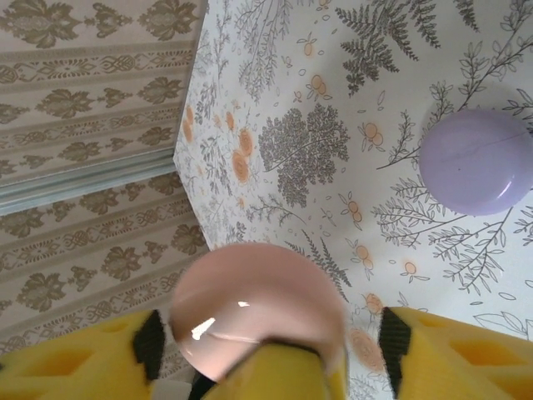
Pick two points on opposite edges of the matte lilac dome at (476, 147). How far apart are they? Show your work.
Physical span ≈ 4.7 cm
Endpoints: (476, 110), (476, 215)
Apparent span = 215 - 110 = 105 px
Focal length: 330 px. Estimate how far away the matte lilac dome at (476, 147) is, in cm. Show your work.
Distance from the camera = focal length × physical span / apparent span = 330 × 4.7 / 105 = 14.8 cm
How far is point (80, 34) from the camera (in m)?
0.37
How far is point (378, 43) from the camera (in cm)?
18.7
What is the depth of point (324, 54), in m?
0.23
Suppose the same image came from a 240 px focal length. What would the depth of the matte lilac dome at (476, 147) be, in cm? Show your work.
Distance from the camera = focal length × physical span / apparent span = 240 × 4.7 / 105 = 10.7 cm
